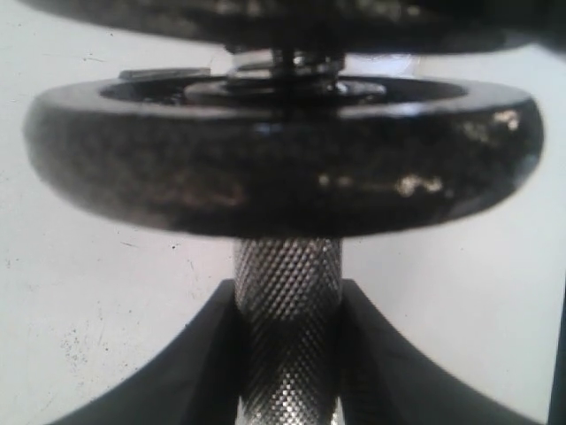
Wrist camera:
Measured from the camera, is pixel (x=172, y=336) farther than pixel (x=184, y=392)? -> Yes.
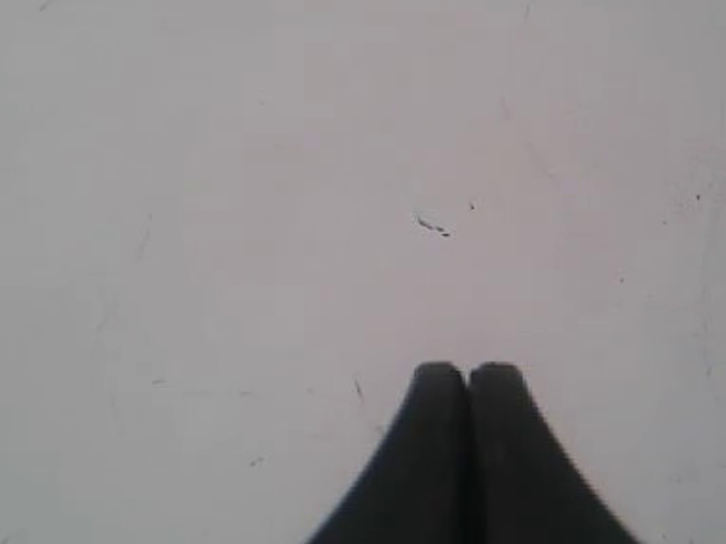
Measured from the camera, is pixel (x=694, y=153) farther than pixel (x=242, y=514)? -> Yes.
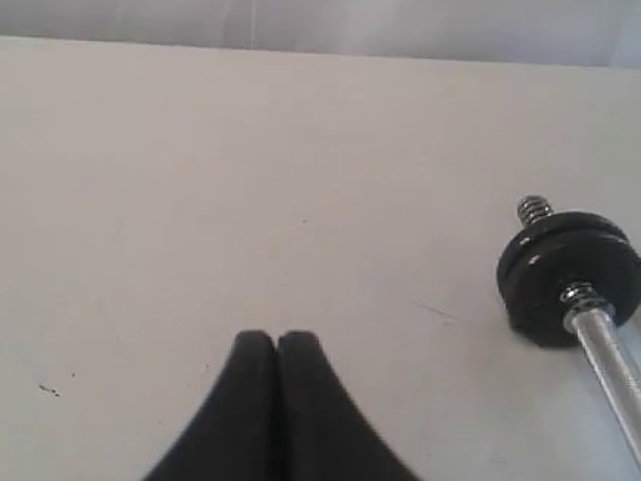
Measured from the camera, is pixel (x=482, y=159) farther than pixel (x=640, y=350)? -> Yes.
